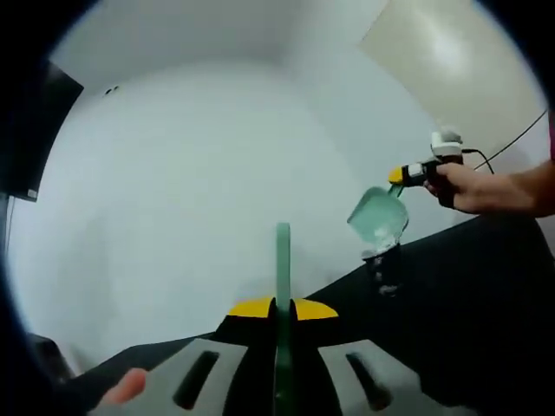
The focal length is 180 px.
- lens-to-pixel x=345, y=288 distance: 0.508 metres
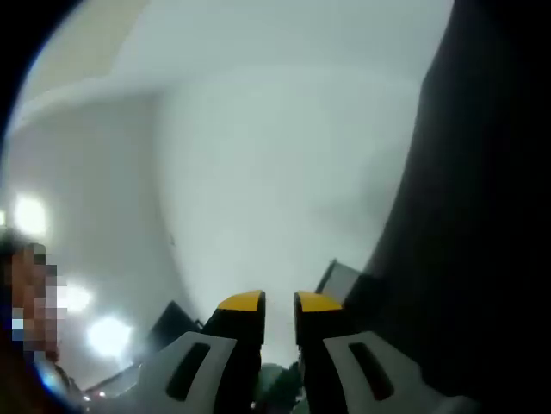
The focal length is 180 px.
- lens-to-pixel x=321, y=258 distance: 0.684 metres
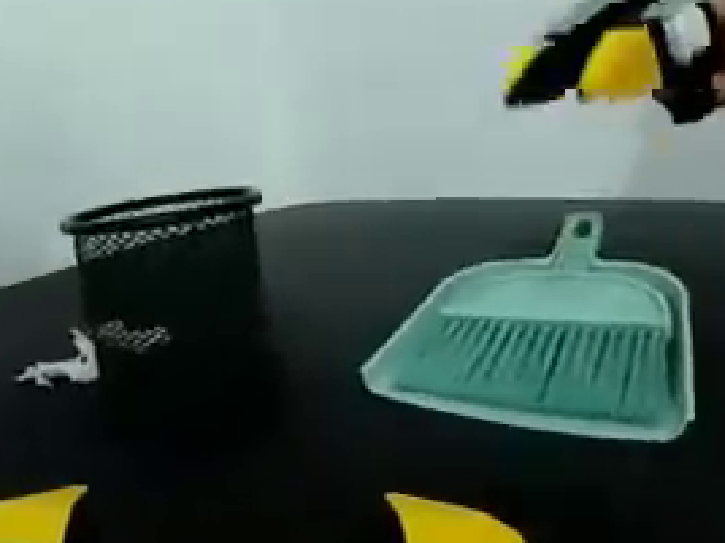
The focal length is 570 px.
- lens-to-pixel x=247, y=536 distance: 0.162 metres
